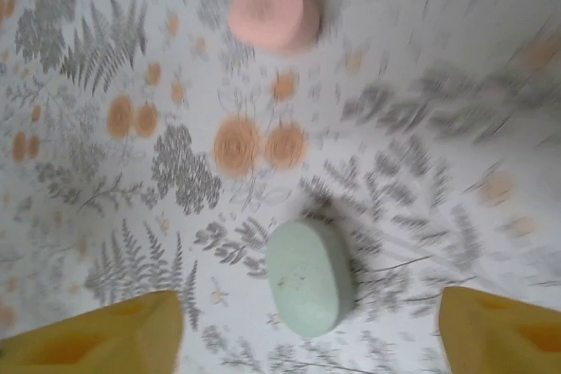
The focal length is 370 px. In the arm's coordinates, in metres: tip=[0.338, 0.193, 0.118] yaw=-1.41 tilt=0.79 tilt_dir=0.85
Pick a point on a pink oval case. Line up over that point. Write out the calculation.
Pink oval case: at (276, 12)
Where the gripper would land: (424, 262)
Offset right in the picture ≈ -0.065 m
Offset up in the picture ≈ 0.138 m
Picture right, in the arm's axes = (cos(yaw), sin(yaw)) = (cos(-1.41), sin(-1.41)) = (0.160, -0.987)
Picture up, in the arm's axes = (-sin(yaw), cos(yaw)) = (0.987, 0.160)
Move = offset right * picture right + offset up * picture up = -0.065 * (0.160, -0.987) + 0.138 * (0.987, 0.160) = (0.126, 0.086) m
Target = tip + move = (0.338, 0.193) + (0.126, 0.086) = (0.464, 0.279) m
Distance to move = sqrt(0.126^2 + 0.086^2) = 0.153 m
Lined up before moving (within 0.02 m)? 0.153 >= 0.02, so no
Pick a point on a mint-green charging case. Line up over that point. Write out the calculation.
Mint-green charging case: at (308, 277)
Where the gripper would land: (424, 262)
Offset right in the picture ≈ -0.055 m
Offset up in the picture ≈ -0.008 m
Picture right, in the arm's axes = (cos(yaw), sin(yaw)) = (cos(-1.41), sin(-1.41)) = (0.160, -0.987)
Picture up, in the arm's axes = (-sin(yaw), cos(yaw)) = (0.987, 0.160)
Move = offset right * picture right + offset up * picture up = -0.055 * (0.160, -0.987) + (-0.008) * (0.987, 0.160) = (-0.017, 0.053) m
Target = tip + move = (0.338, 0.193) + (-0.017, 0.053) = (0.321, 0.246) m
Distance to move = sqrt((-0.017)^2 + 0.053^2) = 0.056 m
Lined up before moving (within 0.02 m)? 0.056 >= 0.02, so no
